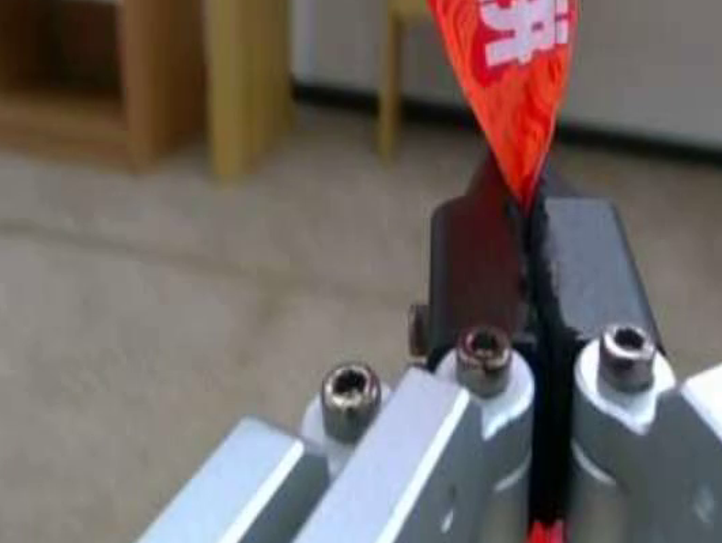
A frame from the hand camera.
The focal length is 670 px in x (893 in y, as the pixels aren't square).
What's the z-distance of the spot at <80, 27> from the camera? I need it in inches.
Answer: Roughly 66.0 inches from the viewpoint.
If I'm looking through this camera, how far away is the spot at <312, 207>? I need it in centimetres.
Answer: Roughly 136.3 centimetres from the viewpoint.
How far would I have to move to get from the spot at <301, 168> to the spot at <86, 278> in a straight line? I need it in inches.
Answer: Looks like 20.3 inches.
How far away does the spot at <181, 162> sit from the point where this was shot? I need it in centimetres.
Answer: I'd estimate 151.7 centimetres.
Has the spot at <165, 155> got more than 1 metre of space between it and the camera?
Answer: yes
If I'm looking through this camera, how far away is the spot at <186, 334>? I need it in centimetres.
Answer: Estimated at 103.1 centimetres.
